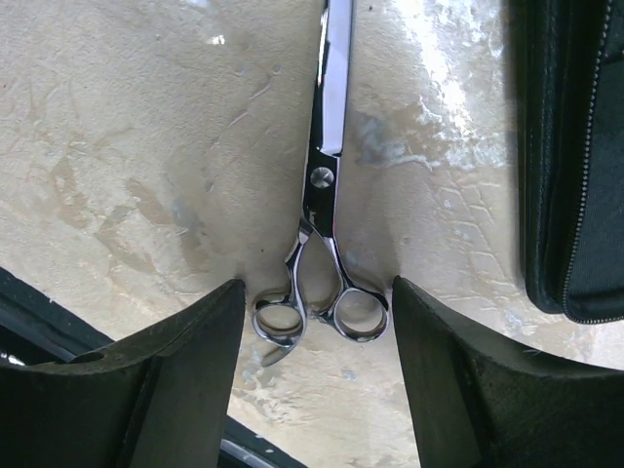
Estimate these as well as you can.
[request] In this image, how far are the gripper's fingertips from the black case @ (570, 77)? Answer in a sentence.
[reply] The separation between the fingertips and the black case measures 103 mm.
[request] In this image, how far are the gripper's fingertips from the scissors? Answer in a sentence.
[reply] The separation between the fingertips and the scissors measures 55 mm.
